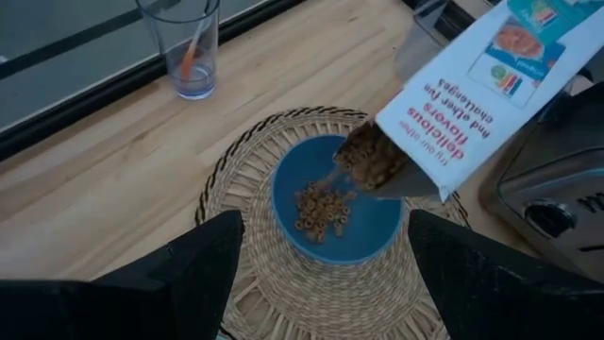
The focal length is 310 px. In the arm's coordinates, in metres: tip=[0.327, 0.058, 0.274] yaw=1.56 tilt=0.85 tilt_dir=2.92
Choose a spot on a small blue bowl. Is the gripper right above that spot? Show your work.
Small blue bowl: pixel (372, 228)
Where the gripper would land: (259, 296)
Offset right in the image ≈ 0.125 m
Offset up in the image ≈ 0.074 m
Image right, in the arm's axes = (cos(yaw), sin(yaw)) = (cos(1.56), sin(1.56)) = (0.011, 1.000)
Image up, in the arm's axes = (-sin(yaw), cos(yaw)) = (-1.000, 0.011)
Move = offset right * image right + offset up * image up = 0.125 * (0.011, 1.000) + 0.074 * (-1.000, 0.011) = (-0.073, 0.126) m
New position = tip + move = (0.327, 0.058) + (-0.073, 0.126) = (0.254, 0.184) m
Length of the move = sqrt((-0.073)^2 + 0.126^2) = 0.146 m
Lined up (within 0.02 m)? 0.146 >= 0.02, so no
